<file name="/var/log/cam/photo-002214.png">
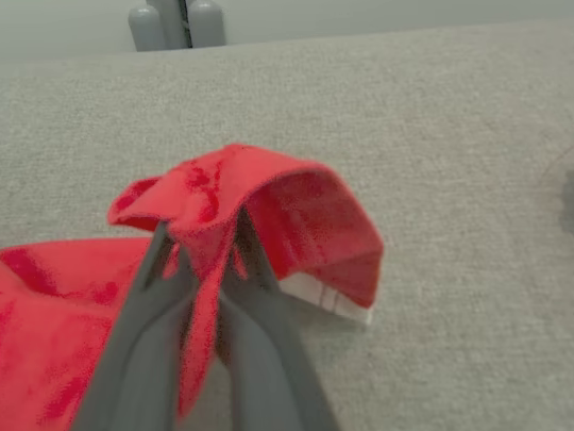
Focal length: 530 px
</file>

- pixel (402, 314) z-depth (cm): 19.1
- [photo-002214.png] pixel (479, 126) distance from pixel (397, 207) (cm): 6.8
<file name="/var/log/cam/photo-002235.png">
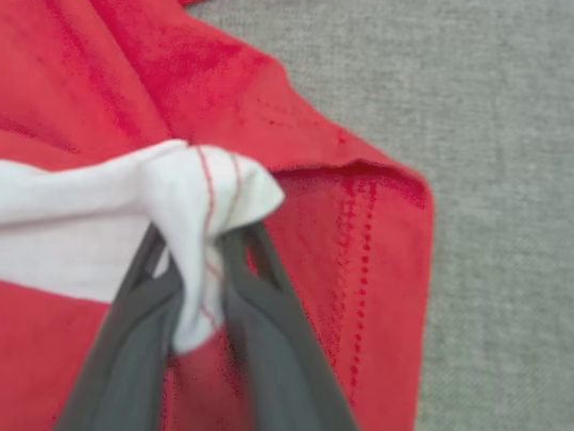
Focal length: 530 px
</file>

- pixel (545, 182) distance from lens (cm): 12.5
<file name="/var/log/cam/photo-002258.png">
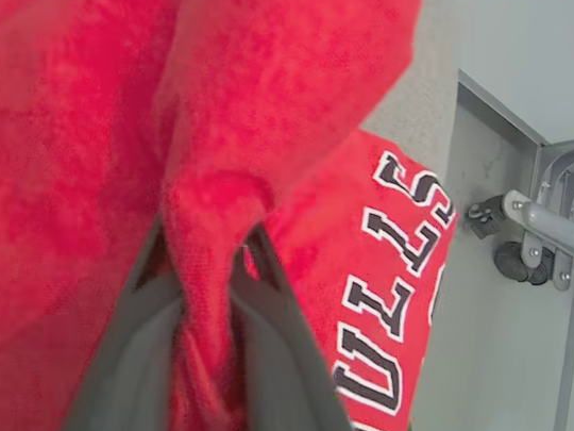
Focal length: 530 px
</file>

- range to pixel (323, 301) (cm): 20.9
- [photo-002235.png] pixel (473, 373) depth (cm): 11.3
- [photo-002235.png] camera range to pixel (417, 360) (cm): 11.1
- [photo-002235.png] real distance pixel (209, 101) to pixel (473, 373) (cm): 8.0
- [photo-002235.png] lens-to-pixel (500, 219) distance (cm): 12.2
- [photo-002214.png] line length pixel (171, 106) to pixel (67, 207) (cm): 8.4
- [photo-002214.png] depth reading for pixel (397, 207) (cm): 22.2
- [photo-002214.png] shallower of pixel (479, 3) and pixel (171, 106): pixel (171, 106)
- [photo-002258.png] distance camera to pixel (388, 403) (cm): 24.0
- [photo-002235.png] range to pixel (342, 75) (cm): 13.0
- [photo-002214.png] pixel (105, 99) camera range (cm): 28.2
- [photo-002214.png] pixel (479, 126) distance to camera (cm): 25.6
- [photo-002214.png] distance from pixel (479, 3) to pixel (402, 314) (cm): 49.6
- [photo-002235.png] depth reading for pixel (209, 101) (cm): 11.7
